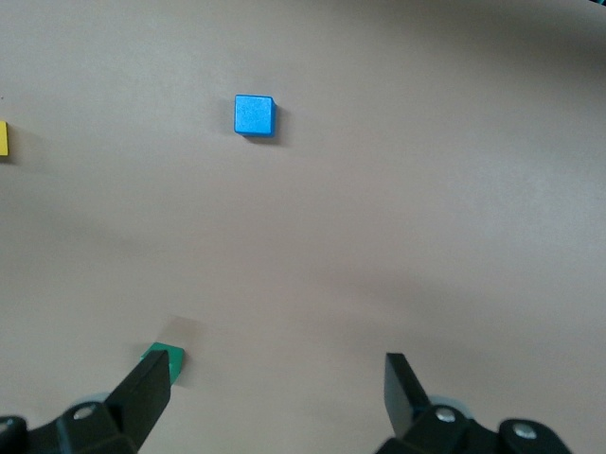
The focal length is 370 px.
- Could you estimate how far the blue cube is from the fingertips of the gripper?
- approx. 38.4 centimeters
